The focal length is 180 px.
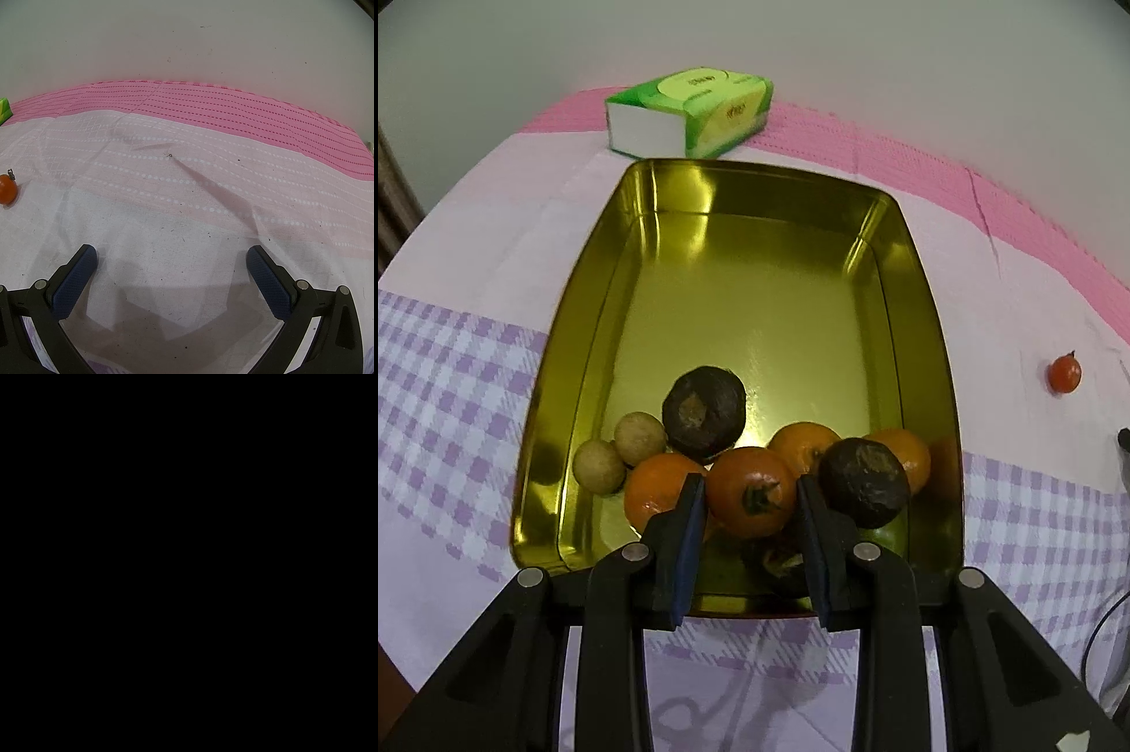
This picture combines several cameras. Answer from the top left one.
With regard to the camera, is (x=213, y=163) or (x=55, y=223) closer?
(x=55, y=223)

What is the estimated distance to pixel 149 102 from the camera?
0.238 meters

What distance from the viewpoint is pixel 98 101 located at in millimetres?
247

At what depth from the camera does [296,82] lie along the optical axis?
24.9cm

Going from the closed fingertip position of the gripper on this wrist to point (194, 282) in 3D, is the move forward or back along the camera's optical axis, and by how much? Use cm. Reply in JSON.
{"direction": "back", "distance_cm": 3.0}

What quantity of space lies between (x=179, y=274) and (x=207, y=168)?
0.087 metres

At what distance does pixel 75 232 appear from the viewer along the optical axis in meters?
0.109

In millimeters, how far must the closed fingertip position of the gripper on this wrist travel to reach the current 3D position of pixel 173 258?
21

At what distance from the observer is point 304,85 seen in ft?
0.809

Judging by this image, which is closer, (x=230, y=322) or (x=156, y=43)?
(x=230, y=322)

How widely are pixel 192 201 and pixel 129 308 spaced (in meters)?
0.087

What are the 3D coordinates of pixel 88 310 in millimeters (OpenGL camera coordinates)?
(-59, -76, -77)

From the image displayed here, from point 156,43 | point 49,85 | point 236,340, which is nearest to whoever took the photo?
point 236,340

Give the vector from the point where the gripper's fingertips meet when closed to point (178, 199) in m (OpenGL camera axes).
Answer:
(0.004, 0.033, -0.005)

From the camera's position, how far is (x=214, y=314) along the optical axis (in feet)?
0.281

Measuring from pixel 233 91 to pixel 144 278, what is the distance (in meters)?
0.311

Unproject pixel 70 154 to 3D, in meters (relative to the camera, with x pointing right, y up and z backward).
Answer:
(-0.127, 0.038, -0.162)

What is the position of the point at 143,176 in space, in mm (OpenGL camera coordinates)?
(-36, 9, -144)

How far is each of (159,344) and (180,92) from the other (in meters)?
0.316

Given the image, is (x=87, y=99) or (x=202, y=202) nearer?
(x=202, y=202)

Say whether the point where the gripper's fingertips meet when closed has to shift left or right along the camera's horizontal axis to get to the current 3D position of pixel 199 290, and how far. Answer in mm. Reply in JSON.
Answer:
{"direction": "right", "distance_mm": 19}

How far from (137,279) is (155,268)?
13mm

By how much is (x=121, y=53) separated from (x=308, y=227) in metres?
0.406

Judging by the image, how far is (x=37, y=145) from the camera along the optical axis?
17.6cm

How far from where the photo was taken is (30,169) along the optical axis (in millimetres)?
147

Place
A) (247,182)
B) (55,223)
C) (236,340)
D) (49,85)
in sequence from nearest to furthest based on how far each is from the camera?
(236,340) → (55,223) → (247,182) → (49,85)

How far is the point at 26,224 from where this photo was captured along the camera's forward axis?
0.352 feet
